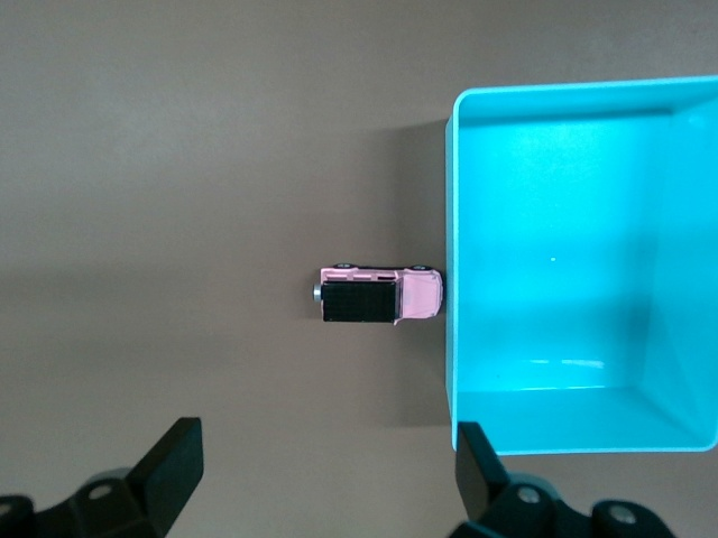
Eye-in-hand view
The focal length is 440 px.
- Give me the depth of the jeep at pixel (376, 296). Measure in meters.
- 0.421 m.
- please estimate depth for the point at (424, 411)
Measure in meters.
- 0.502 m.
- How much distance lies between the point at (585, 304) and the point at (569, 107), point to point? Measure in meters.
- 0.206 m.
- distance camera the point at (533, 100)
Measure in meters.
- 0.360 m.
